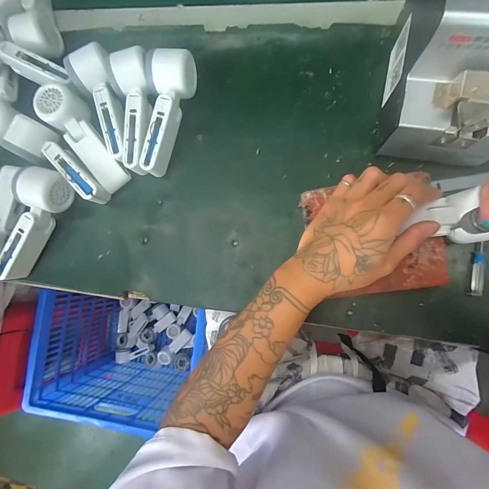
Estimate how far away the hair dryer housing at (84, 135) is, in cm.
39.8
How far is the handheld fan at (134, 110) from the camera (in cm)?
38.7
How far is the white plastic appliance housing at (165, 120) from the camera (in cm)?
38.4
